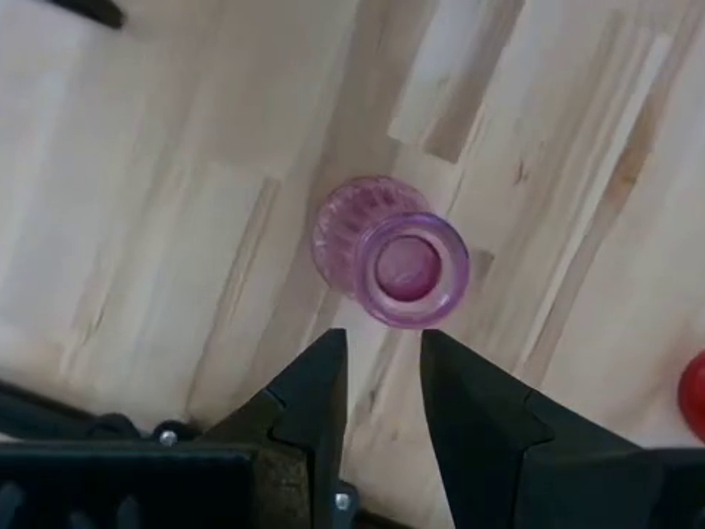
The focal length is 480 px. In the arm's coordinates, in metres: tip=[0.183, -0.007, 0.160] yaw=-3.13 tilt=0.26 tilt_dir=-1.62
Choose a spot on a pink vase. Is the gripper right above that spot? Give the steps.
Pink vase: at (391, 272)
Where the gripper would land: (379, 323)
Offset right in the image ≈ 0.003 m
Offset up in the image ≈ 0.015 m
Image right, in the arm's axes = (cos(yaw), sin(yaw)) = (cos(-3.13), sin(-3.13)) = (-1.000, -0.012)
Image up, in the arm's axes = (-sin(yaw), cos(yaw)) = (0.012, -1.000)
Move = offset right · image right + offset up · image up = 0.003 · (-1.000, -0.012) + 0.015 · (0.012, -1.000) = (-0.003, -0.015) m
Goal = tip + move = (0.183, -0.007) + (-0.003, -0.015) = (0.180, -0.022) m
Distance to move = √((-0.003)² + (-0.015)²) = 0.015 m
Lined up (within 0.02 m)? 0.015 < 0.02, so yes
